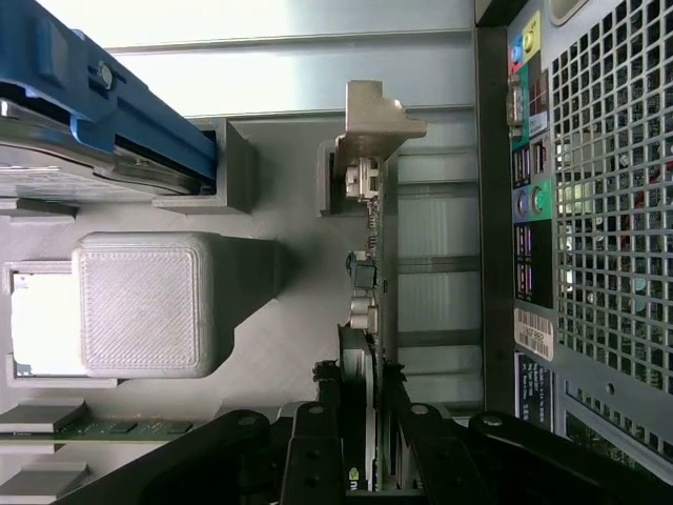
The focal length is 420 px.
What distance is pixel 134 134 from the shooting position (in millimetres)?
110

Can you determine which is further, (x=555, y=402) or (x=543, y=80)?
(x=555, y=402)

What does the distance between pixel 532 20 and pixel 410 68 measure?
0.060 metres

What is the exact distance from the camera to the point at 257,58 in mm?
218

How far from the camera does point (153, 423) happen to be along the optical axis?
0.701 ft

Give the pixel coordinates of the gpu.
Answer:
(371, 262)

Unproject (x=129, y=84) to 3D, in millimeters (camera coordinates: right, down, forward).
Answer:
(-53, -44, 106)

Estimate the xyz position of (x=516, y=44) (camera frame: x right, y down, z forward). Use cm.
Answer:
(8.4, -9.8, 18.9)

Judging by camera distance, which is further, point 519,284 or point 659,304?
point 519,284

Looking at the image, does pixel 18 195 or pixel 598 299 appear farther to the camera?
pixel 18 195

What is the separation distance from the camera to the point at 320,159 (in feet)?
0.585

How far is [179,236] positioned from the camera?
79mm

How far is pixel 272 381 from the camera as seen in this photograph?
21.9 centimetres

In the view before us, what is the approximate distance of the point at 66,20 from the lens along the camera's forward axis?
221mm

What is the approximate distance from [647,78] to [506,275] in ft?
0.350

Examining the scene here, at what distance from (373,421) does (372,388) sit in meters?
0.010

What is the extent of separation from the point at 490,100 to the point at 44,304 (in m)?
0.242

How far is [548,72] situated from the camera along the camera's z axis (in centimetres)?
16.4
